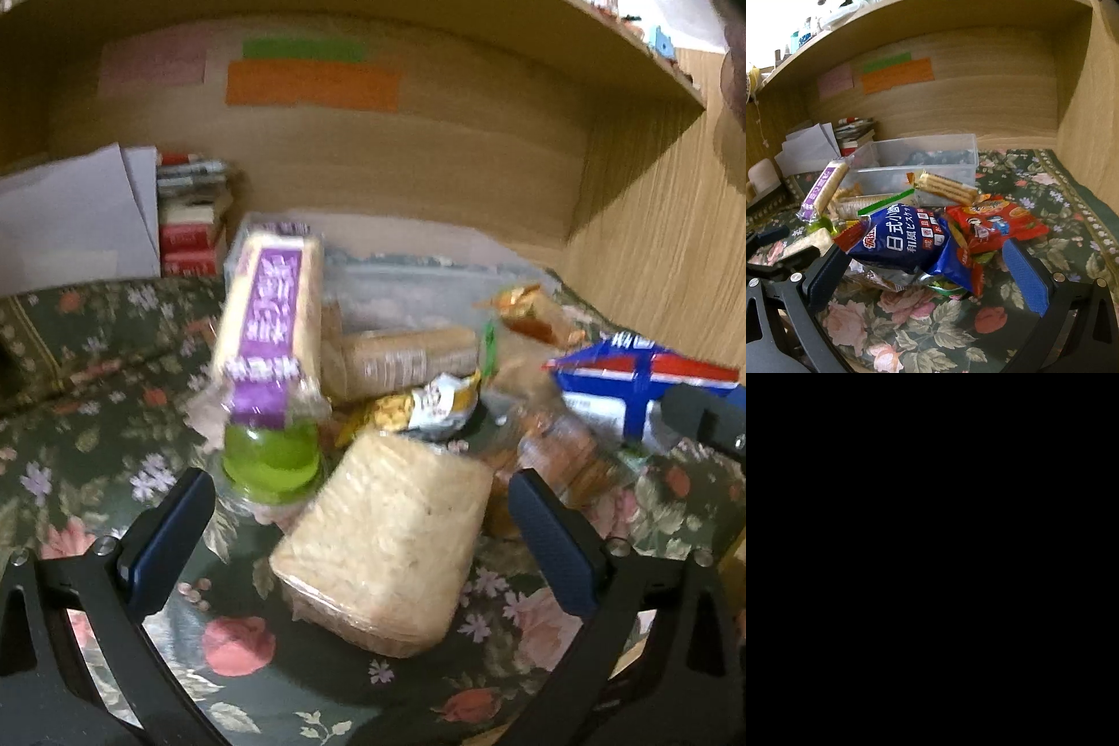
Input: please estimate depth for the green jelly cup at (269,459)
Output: 0.142 meters.
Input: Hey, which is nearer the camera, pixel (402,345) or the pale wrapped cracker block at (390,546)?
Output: The pale wrapped cracker block at (390,546).
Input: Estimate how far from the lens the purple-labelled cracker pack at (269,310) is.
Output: 0.145 meters.
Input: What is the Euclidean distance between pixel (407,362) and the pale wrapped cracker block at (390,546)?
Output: 0.112 meters.
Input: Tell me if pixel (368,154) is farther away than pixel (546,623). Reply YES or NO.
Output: YES.
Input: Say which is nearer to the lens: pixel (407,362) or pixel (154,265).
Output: Pixel (407,362).
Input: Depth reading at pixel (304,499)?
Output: 0.146 meters.
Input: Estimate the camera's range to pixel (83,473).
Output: 0.121 meters.
